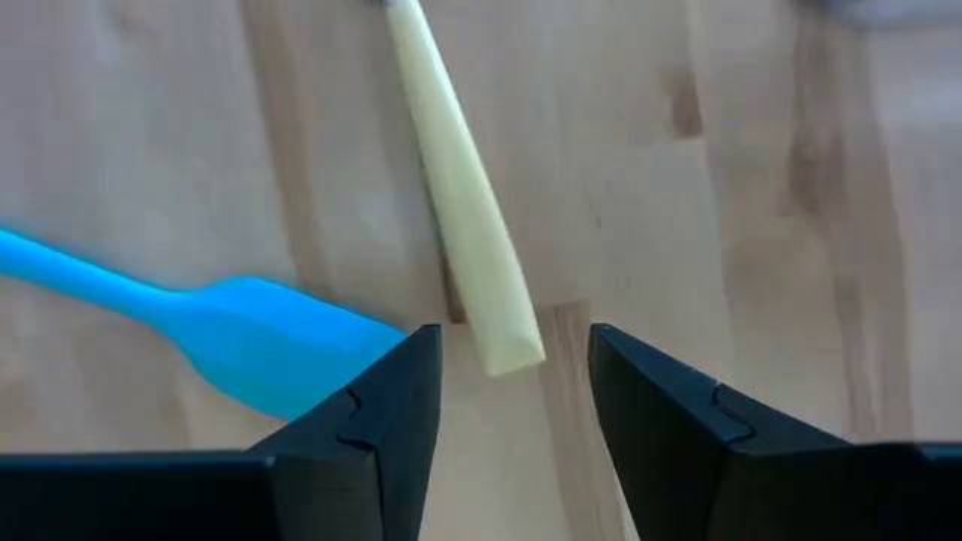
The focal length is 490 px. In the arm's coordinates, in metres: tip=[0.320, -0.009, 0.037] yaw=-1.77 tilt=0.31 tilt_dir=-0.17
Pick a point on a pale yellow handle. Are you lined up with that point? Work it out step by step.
Pale yellow handle: pixel (483, 257)
Spot straight below the gripper: (517, 326)
Error right in the picture ≈ -0.009 m
Error up in the picture ≈ 0.020 m
Picture right, in the arm's axes = (cos(yaw), sin(yaw)) = (cos(-1.77), sin(-1.77)) = (-0.198, -0.980)
Picture up, in the arm's axes = (-sin(yaw), cos(yaw)) = (0.980, -0.198)
Move = error right × picture right + error up × picture up = -0.009 × (-0.198, -0.980) + 0.020 × (0.980, -0.198) = (0.021, 0.005) m
Target = tip + move = (0.320, -0.009) + (0.021, 0.005) = (0.341, -0.004) m
Distance to move = √(0.021² + 0.005²) = 0.022 m
Lined up (within 0.02 m)? 0.022 ≥ 0.02, so no
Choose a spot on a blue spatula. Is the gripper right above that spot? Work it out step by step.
Blue spatula: pixel (278, 346)
Spot straight below the gripper: (517, 326)
Error right in the picture ≈ -0.070 m
Error up in the picture ≈ -0.007 m
Picture right, in the arm's axes = (cos(yaw), sin(yaw)) = (cos(-1.77), sin(-1.77)) = (-0.198, -0.980)
Picture up, in the arm's axes = (-sin(yaw), cos(yaw)) = (0.980, -0.198)
Move = error right × picture right + error up × picture up = -0.070 × (-0.198, -0.980) + (-0.007) × (0.980, -0.198) = (0.007, 0.070) m
Target = tip + move = (0.320, -0.009) + (0.007, 0.070) = (0.327, 0.061) m
Distance to move = √(0.007² + 0.070²) = 0.070 m
Lined up (within 0.02 m)? 0.070 ≥ 0.02, so no
